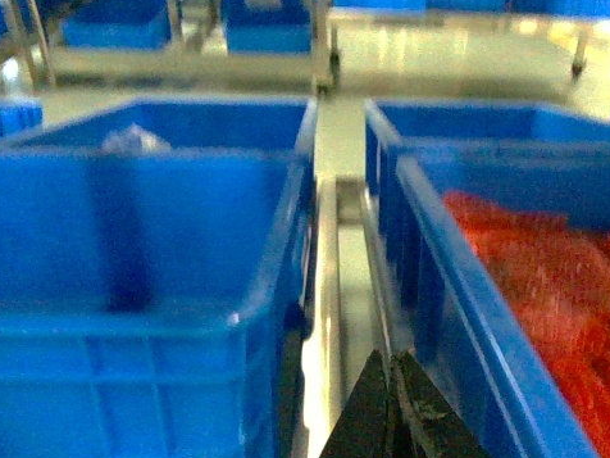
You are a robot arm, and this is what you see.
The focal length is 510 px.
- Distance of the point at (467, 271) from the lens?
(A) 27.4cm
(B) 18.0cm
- A
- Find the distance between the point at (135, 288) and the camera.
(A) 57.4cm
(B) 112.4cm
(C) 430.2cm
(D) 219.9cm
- A
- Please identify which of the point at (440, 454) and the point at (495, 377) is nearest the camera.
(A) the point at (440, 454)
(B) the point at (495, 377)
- A
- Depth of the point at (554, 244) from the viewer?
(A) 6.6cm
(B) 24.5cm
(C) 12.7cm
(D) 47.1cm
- D
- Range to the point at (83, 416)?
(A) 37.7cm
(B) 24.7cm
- B
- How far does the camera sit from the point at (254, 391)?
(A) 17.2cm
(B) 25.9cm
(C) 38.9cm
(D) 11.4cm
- B
